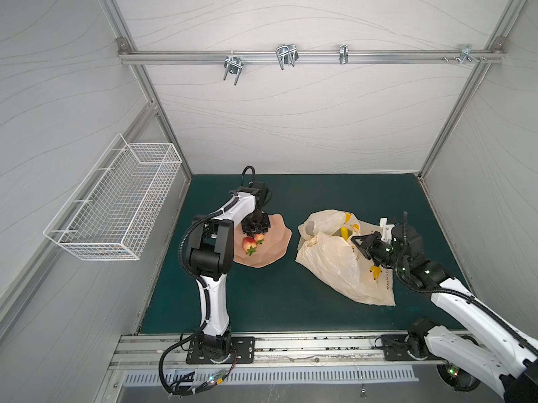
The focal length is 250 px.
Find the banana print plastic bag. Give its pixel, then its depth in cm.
(327, 246), 76.4 cm
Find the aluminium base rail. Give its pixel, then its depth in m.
(356, 350), 0.766 m
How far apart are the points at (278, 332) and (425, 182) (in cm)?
102.3
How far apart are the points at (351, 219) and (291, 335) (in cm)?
43.5
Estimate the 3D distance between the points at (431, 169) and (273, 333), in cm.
104.1
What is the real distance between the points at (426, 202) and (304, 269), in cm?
68.7
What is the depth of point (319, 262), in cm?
79.1
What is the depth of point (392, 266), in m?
0.658
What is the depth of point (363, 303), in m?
0.835
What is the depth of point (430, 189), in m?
1.257
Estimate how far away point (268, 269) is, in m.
0.871
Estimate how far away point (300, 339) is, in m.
0.780
